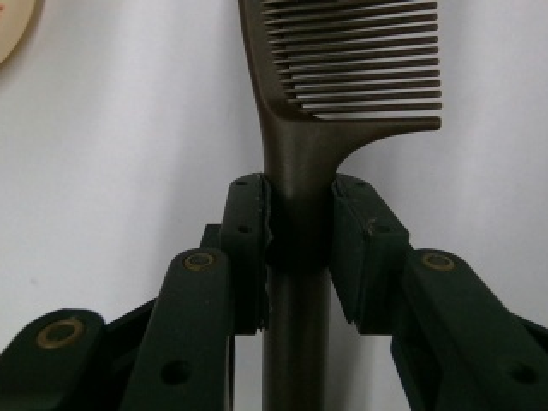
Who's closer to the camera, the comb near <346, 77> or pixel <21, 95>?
The comb near <346, 77>.
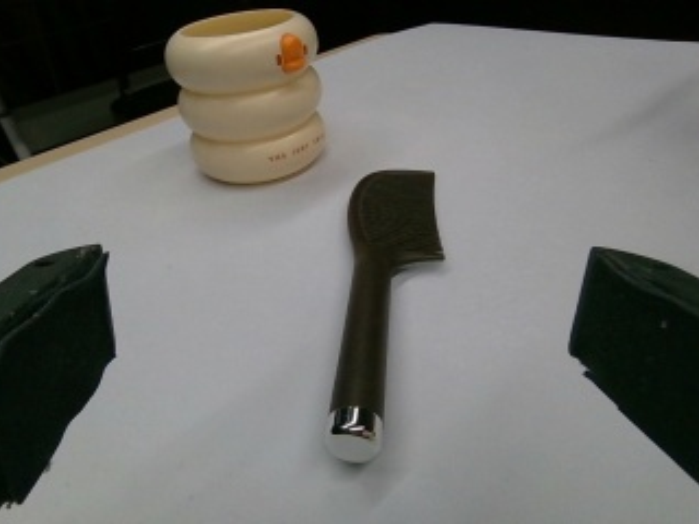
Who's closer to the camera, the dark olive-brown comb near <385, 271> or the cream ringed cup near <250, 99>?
The dark olive-brown comb.
